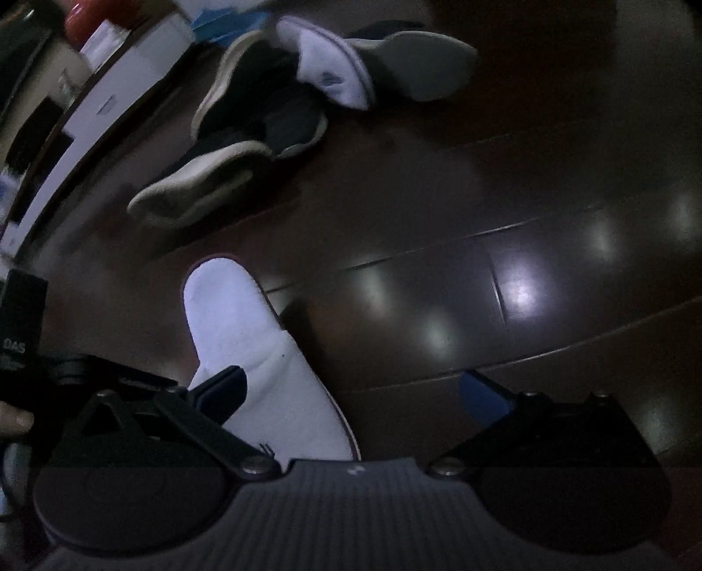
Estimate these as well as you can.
Q: Point x=592, y=281 is how far from point x=480, y=182 in centimetres? Round it. Format: JSON
A: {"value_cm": 15}
Q: i need the depth for point x=96, y=272
(Unit: centimetres) Round it. Format: JSON
A: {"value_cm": 58}
Q: is point x=409, y=373 closer than 40 centimetres to the camera
Format: JSON
A: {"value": true}
Q: I need to know which is nearer the camera, point x=506, y=432 or point x=480, y=182. Format: JSON
A: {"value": "point x=506, y=432"}
Q: Compute the depth of point x=185, y=421 in camera coordinates. (Unit: centimetres) Round it. Format: JSON
A: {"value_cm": 7}
